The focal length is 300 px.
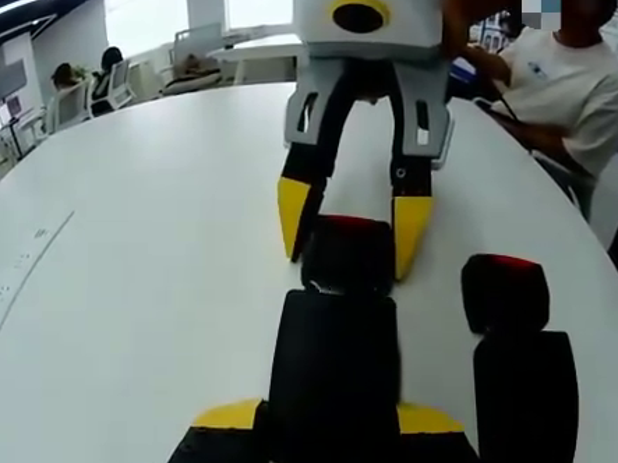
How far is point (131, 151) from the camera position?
0.356 meters

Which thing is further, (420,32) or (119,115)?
(119,115)

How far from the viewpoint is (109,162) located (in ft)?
1.104

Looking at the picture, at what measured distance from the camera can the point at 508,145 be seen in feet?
1.189

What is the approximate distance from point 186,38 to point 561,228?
310.4 cm

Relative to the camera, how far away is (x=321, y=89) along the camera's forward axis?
166mm

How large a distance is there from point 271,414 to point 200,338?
0.238 feet

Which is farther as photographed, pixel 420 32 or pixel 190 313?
pixel 190 313

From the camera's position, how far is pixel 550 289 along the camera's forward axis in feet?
0.526

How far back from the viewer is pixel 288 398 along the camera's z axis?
9.1 centimetres

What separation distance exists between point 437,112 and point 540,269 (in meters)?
0.111

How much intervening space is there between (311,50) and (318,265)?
0.131m

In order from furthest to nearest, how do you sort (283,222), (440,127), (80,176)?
(80,176)
(283,222)
(440,127)

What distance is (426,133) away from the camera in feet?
0.499

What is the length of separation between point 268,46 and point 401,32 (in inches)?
77.57

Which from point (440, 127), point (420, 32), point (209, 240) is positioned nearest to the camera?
point (420, 32)

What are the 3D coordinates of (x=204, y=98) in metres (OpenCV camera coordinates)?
(-0.217, -0.281, 0.542)

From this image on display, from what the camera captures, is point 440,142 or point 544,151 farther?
point 544,151

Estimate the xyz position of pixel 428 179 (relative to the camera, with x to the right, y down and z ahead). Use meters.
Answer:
(0.066, -0.030, 0.152)

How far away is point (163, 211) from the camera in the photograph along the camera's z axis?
23.4 centimetres

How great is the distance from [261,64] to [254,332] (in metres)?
2.599

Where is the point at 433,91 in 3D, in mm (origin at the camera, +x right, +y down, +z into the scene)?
(69, -82, 144)

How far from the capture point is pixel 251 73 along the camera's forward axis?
226.2cm
